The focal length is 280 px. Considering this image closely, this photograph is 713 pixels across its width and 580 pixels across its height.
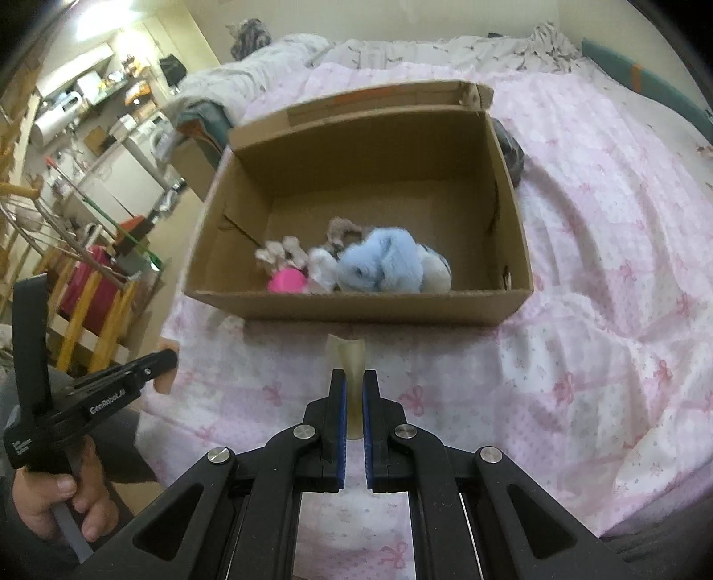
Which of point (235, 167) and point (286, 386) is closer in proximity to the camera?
point (286, 386)

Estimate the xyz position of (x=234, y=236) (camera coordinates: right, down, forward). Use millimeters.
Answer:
(-136, -82, 282)

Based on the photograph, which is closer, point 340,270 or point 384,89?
point 340,270

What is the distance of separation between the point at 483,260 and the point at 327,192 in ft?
0.680

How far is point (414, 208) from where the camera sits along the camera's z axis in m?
0.285

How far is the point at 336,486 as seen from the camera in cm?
6.5

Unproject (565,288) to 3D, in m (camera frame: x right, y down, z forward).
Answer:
(0.215, -0.021, 0.218)

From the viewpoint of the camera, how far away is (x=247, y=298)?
204mm

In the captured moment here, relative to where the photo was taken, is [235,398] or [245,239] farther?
[245,239]

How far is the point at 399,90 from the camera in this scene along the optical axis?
0.310m

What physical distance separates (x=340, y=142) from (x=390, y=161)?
0.191 ft

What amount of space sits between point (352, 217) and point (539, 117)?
45.2 centimetres

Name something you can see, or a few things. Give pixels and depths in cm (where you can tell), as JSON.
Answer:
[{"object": "wooden rack", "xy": [89, 303]}, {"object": "open cardboard box", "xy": [357, 308], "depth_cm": 20.0}, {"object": "pink bow-print cover", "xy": [601, 267]}, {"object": "pink-and-white plush", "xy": [289, 281], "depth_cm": 26.6}, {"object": "light blue plush", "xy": [383, 263], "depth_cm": 18.2}]

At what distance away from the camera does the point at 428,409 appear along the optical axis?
197 mm

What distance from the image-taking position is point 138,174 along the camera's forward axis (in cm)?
175.9

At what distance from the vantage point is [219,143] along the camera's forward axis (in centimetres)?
47.8

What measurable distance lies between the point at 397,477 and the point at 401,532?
0.144m

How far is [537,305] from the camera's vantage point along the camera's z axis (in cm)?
22.0
